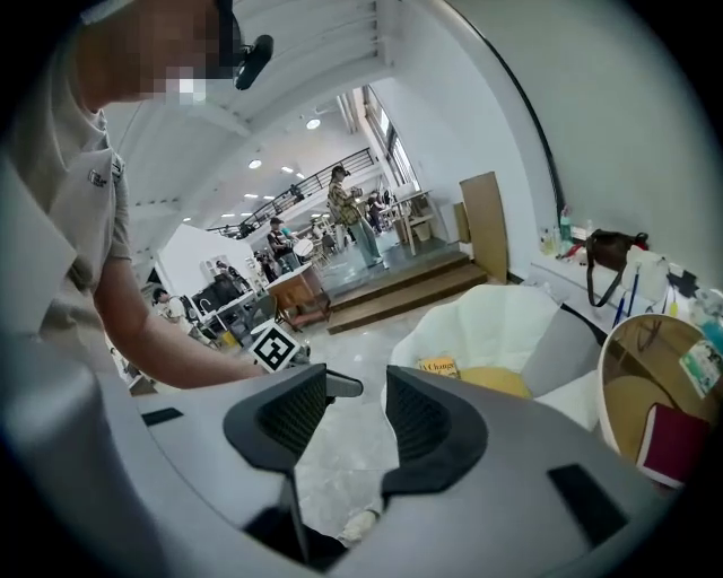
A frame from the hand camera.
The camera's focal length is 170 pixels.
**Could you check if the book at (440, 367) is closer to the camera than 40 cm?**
No.

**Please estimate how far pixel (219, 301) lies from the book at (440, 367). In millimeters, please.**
4362 mm.

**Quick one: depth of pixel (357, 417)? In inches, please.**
35.3 in.

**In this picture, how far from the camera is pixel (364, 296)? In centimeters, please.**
204.6 cm.

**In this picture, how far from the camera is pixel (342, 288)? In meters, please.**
2.471 m.

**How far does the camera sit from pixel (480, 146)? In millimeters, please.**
947 mm.

